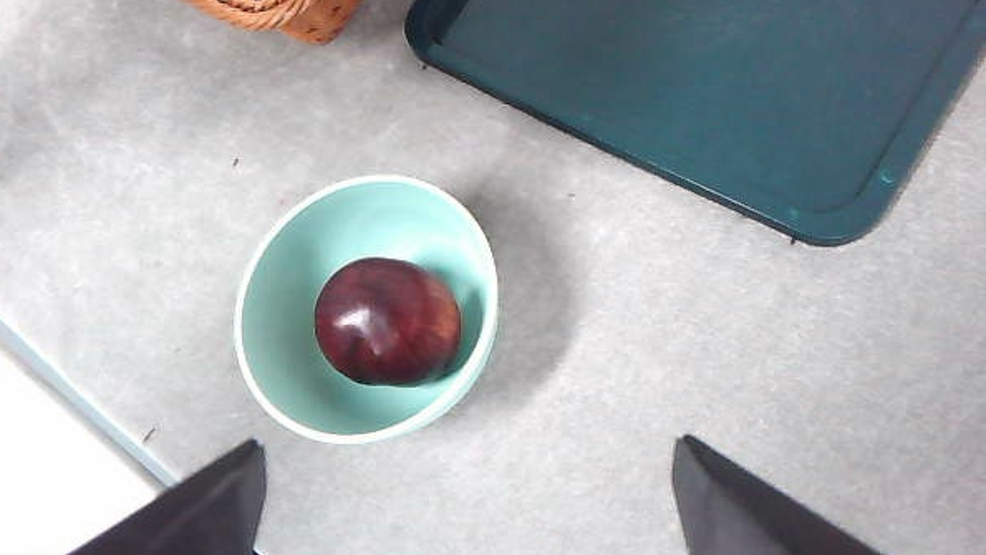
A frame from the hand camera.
[INFO] the teal bowl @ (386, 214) approach-axis distance ahead of gripper: 0.241 meters
[INFO] depth of the dark tray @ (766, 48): 0.364 meters
[INFO] the dark tray left/right from fingers: 0.144 meters right
[INFO] the dark tray vertical displacement from TCP boresight, wrist camera: 0.046 meters up
